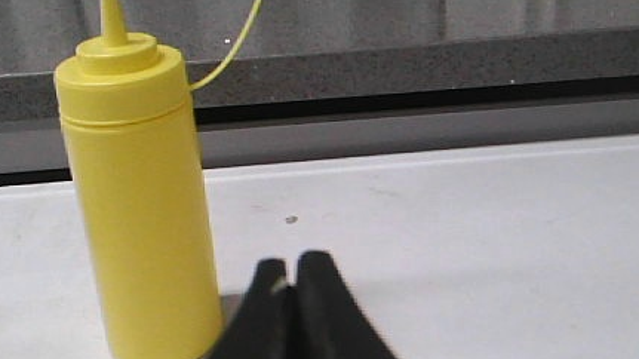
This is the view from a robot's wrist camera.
**Question:** From the jaws, how far left or right is the bottle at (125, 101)? [metres]
**Answer:** 0.079 meters left

